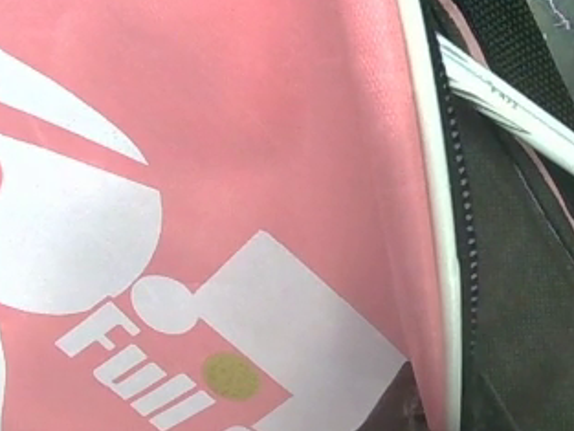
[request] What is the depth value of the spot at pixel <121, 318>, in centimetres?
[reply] 20.9 cm
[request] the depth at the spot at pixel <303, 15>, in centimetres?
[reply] 17.2 cm
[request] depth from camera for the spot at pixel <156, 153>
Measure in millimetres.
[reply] 192 mm
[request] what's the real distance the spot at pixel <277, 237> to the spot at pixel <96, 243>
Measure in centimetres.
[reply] 4.4 cm
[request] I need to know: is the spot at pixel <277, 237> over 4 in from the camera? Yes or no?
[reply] Yes
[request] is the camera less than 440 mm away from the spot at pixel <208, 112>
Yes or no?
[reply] Yes
